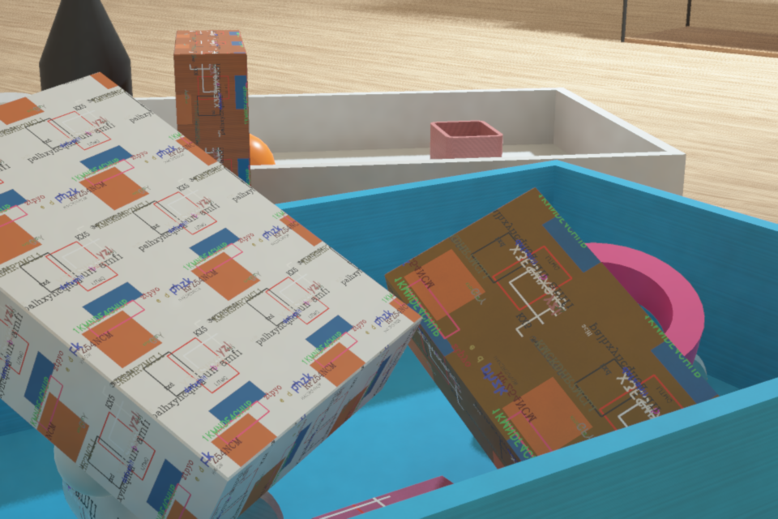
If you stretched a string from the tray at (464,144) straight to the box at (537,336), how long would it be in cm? 80.8 centimeters
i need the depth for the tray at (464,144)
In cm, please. 136.4 centimeters
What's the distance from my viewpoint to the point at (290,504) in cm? 65.2 centimeters
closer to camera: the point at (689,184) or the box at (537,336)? the box at (537,336)
